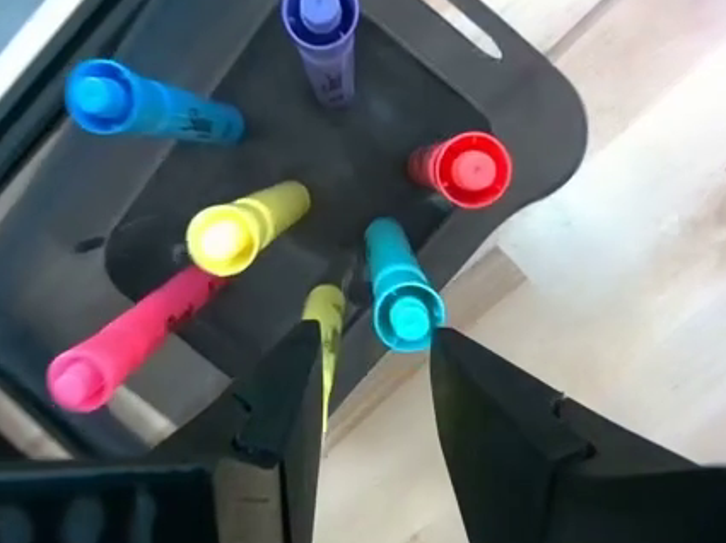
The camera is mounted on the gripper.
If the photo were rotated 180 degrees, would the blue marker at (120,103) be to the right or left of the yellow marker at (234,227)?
right
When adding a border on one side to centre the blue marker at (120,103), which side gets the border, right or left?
left
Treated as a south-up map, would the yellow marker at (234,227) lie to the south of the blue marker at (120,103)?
no
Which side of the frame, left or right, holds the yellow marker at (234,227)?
left
